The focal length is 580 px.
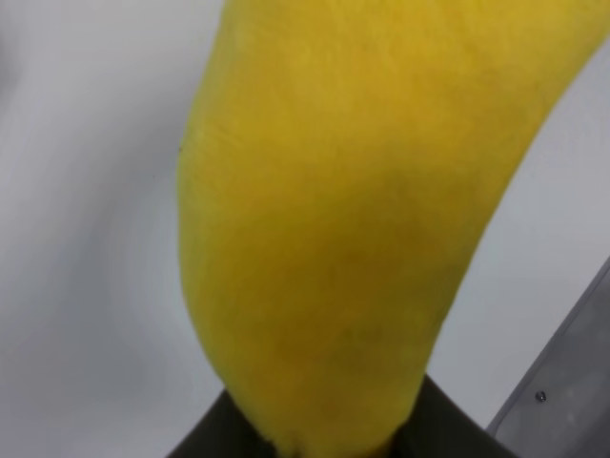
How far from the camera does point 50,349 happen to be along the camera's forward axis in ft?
1.03

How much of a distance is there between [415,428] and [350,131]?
0.05m

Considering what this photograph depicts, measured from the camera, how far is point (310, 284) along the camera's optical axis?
73 mm

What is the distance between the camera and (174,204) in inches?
11.68

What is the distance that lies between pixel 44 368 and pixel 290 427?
0.28 meters

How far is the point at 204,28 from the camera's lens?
0.28 metres

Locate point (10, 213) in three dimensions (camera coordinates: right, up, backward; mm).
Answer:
(-150, 9, -296)

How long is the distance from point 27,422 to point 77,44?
0.668 ft

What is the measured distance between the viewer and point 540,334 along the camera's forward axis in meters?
0.32

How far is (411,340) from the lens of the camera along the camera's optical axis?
0.264 ft

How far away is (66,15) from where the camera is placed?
0.27m

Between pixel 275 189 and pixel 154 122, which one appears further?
pixel 154 122

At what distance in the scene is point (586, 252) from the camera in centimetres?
30.8

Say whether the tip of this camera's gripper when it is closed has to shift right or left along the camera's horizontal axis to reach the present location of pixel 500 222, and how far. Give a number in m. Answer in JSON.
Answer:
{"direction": "right", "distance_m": 0.096}

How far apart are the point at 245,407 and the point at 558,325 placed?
0.28 m

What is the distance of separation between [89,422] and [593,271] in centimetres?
28.4

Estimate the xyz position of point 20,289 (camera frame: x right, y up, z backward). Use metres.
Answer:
(-0.149, -0.031, -0.305)

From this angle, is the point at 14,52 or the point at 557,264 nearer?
the point at 14,52

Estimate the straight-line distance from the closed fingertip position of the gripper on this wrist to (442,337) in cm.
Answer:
21.1

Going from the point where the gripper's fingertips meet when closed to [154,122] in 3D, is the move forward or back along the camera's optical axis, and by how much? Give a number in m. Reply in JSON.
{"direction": "forward", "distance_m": 0.167}

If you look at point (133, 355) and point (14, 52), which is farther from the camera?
point (133, 355)

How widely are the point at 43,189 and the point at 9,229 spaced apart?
0.03 m

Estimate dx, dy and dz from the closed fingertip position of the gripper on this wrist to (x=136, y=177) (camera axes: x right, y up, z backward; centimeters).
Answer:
(-9.0, 5.4, -17.3)

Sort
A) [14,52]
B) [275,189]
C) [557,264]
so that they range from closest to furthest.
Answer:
[275,189]
[14,52]
[557,264]

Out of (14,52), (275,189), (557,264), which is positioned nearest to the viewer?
(275,189)

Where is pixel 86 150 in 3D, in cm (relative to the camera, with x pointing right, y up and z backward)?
(-10.9, 3.9, -28.9)

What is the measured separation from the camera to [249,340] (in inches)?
3.06
